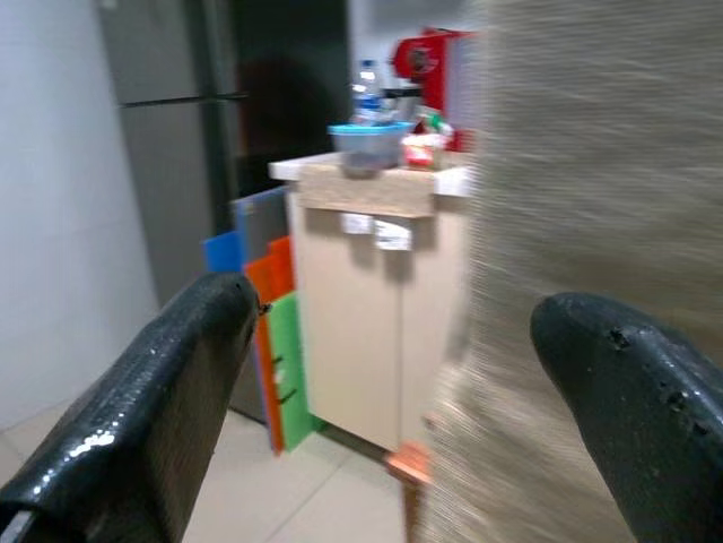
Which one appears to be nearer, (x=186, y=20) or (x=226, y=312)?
(x=226, y=312)

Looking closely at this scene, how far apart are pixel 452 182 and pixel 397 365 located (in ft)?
1.34

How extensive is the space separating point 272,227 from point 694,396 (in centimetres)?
103.1

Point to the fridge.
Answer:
(170, 136)

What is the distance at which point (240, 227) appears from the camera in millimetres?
1000

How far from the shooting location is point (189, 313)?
0.08 m

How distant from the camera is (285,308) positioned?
3.561ft

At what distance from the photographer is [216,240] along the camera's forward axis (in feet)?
3.31

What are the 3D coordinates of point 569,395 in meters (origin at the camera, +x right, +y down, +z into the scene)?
(0.043, 0.026, 0.092)

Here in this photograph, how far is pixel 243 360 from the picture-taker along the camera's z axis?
99 mm

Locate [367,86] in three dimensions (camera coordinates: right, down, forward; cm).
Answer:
(1.7, -37.4, 95.3)

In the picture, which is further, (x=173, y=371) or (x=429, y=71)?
(x=429, y=71)

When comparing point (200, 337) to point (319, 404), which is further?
point (319, 404)

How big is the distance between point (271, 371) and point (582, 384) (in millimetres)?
1076

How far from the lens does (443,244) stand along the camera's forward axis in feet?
2.79

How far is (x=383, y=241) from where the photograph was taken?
0.90 metres

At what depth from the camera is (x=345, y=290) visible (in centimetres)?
99.6
